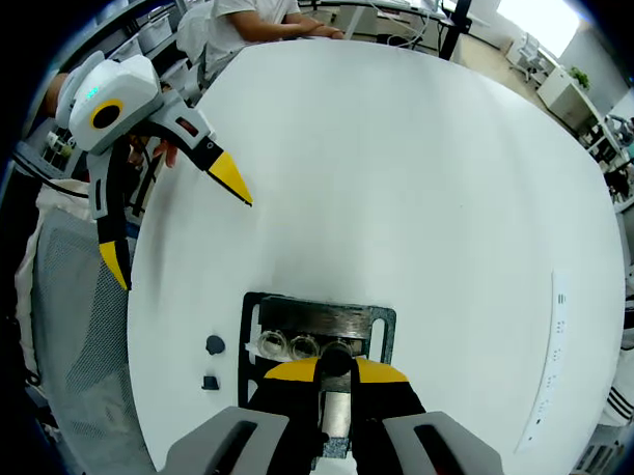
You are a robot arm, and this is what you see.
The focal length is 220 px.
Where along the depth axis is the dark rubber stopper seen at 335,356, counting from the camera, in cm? 11.1 cm
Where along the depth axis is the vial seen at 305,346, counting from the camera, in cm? 13.6 cm
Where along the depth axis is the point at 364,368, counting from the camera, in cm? 8.8 cm
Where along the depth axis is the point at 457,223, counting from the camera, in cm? 20.0 cm
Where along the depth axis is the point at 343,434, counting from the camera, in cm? 13.1 cm
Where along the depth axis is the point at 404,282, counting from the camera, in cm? 18.8 cm
